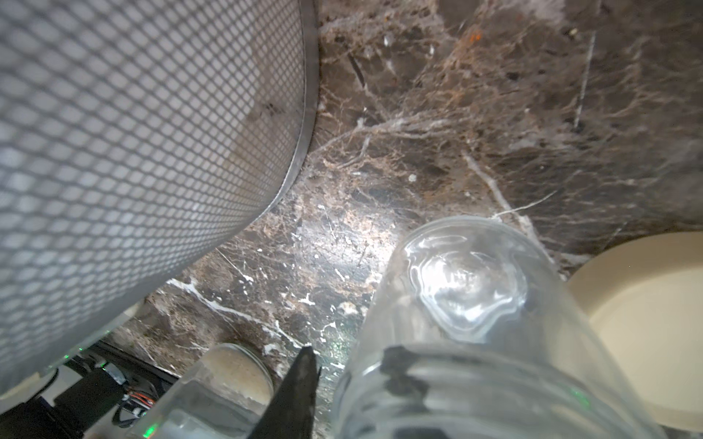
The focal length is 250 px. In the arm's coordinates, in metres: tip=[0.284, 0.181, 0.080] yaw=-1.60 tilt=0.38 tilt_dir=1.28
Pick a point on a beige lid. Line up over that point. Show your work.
Beige lid: pixel (638, 288)
Where the gripper would land: (389, 268)
Error right in the picture ~ 0.102 m
Error up in the picture ~ 0.022 m, ignoring height (the point only appears below the landing spot because of the viewpoint)
Picture right, in the arm's axes = (cos(yaw), sin(yaw)) = (cos(-1.60), sin(-1.60)) = (-0.029, -1.000)
Picture up, in the arm's axes = (-sin(yaw), cos(yaw)) = (1.000, -0.029)
Move = error right * picture right + error up * picture up = 0.102 * (-0.029, -1.000) + 0.022 * (1.000, -0.029) = (0.019, -0.103) m
New position = tip + move = (0.284, 0.181) + (0.019, -0.103) = (0.303, 0.078) m
Length of the move = sqrt(0.019**2 + (-0.103)**2) = 0.105 m
Lined up already (within 0.02 m)? 0.105 >= 0.02, so no
